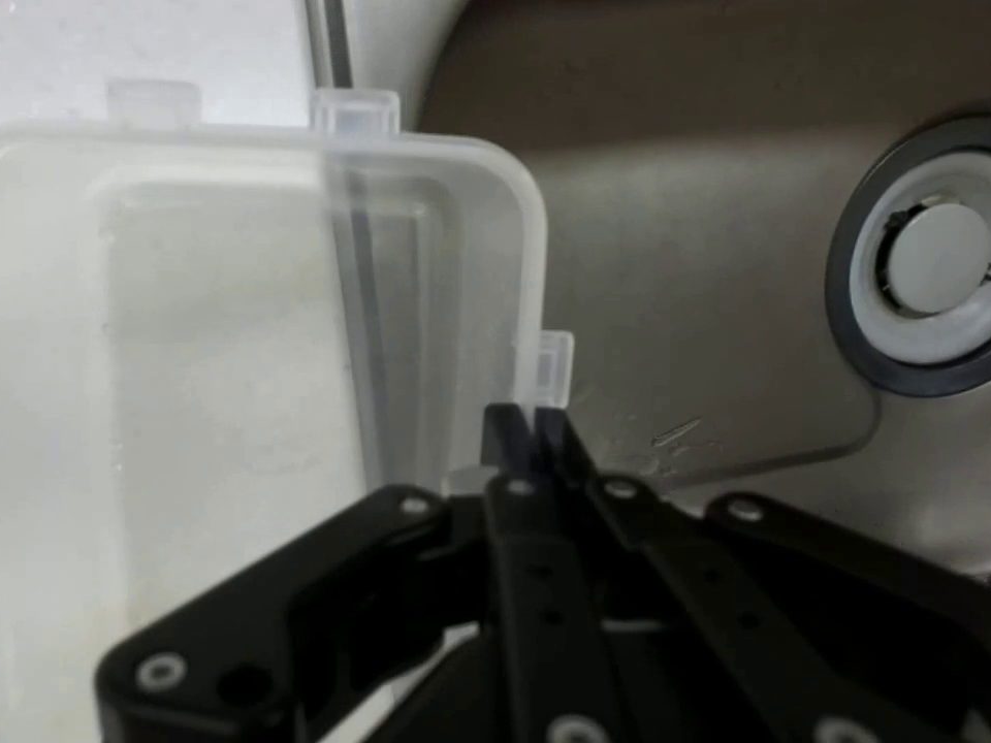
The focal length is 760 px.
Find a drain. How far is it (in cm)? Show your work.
Position in the image: (938, 259)
Edges: (937, 126), (937, 395)
Span in pixels = 395 − 126 = 269 px
Actual span ≈ 18.3 cm
Distance from the camera = focal length × actual span ÷ span in pixels = 760 × 18.3 ÷ 269 = 51.7 cm
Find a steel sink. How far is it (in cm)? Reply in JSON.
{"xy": [688, 268], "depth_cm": 46.5}
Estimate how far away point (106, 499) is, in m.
0.234
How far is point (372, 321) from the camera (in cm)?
23.5
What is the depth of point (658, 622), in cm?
9.8
